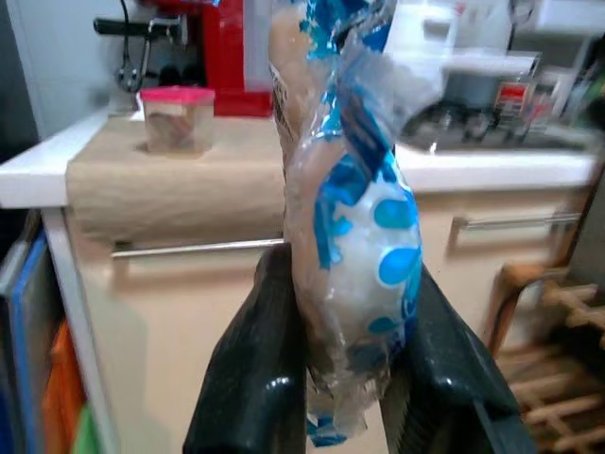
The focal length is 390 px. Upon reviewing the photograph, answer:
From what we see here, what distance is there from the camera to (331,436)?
93 mm

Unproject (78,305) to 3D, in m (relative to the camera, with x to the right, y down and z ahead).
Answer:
(-0.254, 0.085, 0.429)

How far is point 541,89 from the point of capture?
87.6cm

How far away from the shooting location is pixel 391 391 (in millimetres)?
69

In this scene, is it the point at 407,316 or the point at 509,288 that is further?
the point at 509,288

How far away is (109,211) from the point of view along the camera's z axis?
0.37m

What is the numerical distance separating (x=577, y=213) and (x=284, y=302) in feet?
2.17

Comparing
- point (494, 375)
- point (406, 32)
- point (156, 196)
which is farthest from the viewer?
point (406, 32)

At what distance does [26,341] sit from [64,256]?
0.301ft

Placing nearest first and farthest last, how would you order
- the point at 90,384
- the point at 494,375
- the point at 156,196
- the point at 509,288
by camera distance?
1. the point at 494,375
2. the point at 156,196
3. the point at 90,384
4. the point at 509,288

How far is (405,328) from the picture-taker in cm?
6.2

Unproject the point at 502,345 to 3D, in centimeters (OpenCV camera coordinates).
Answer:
(33.5, 19.7, 64.9)

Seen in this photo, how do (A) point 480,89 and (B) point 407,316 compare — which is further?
(A) point 480,89

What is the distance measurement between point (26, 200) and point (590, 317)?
654 millimetres

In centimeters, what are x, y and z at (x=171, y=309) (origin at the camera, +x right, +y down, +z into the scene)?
(-16.0, 9.6, 46.1)

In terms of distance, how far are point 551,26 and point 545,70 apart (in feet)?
0.34

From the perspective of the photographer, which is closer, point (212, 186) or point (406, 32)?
point (212, 186)

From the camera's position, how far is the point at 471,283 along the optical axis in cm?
59.5

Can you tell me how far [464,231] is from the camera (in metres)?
0.54

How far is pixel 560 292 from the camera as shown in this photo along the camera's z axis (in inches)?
21.38

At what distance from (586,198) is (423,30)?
16.48 inches

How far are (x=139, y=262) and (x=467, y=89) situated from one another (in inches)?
31.78

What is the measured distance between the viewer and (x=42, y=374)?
15.20 inches
